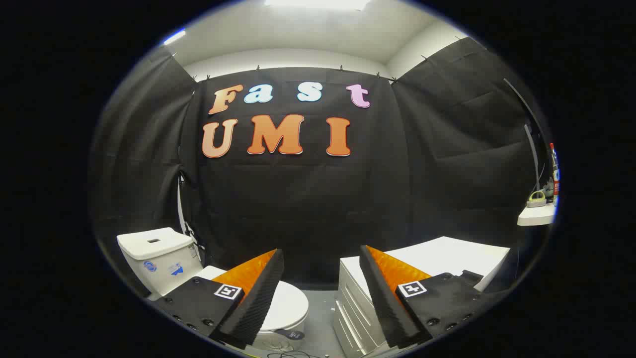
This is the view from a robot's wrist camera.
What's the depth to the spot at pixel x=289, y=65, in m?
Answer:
It's 1.144 metres away.
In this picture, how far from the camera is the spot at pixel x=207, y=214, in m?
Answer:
That's 1.088 metres.
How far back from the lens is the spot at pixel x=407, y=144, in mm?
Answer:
The camera is 1175 millimetres from the spot at pixel x=407, y=144.
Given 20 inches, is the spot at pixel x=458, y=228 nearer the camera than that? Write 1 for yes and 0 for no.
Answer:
0
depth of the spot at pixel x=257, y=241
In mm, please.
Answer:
About 1107 millimetres from the camera.
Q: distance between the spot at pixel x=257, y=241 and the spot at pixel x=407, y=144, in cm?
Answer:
approx 149.1 centimetres
